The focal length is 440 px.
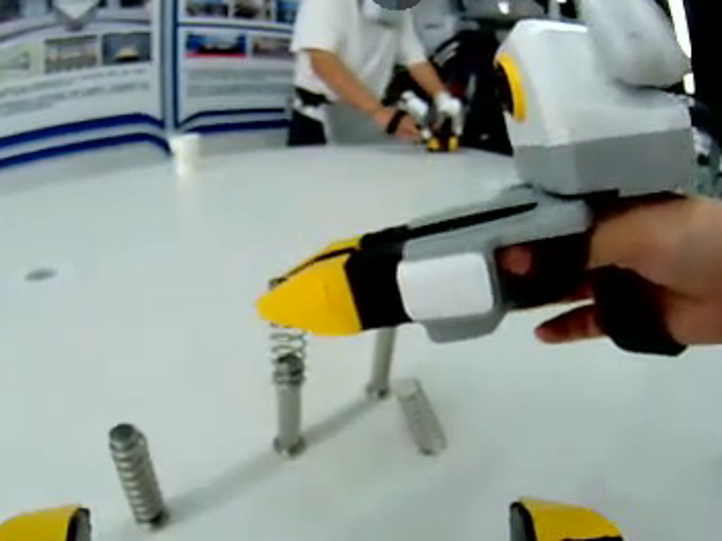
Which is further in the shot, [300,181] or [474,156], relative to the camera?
[474,156]

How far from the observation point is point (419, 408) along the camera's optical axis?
0.812ft

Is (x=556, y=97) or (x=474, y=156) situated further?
(x=474, y=156)

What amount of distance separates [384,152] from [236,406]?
1.186m

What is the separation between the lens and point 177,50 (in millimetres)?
1931

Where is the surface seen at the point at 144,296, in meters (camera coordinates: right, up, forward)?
(-0.195, -0.021, 0.360)

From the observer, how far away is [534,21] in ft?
0.407

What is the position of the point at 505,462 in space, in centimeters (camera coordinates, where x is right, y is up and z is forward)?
(8.5, -10.5, 21.9)

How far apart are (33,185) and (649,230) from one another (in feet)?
7.375

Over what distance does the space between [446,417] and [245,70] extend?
248.3cm

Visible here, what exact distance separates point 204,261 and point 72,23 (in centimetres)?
193.2

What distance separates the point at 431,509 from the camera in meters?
0.187

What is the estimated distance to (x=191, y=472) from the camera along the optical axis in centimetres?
19.1

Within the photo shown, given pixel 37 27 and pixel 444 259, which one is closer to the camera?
pixel 444 259

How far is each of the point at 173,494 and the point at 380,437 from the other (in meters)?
0.117

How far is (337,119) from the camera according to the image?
4.836 feet

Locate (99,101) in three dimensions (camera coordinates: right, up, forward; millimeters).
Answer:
(-1232, 865, 1733)

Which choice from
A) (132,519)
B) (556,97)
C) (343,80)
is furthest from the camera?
(343,80)

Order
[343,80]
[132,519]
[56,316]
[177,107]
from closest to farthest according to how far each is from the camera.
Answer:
[132,519], [56,316], [343,80], [177,107]

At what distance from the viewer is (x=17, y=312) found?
0.310 m

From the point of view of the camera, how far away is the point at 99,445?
194 mm

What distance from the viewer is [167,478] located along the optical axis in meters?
0.185

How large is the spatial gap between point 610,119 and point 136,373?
0.295 meters
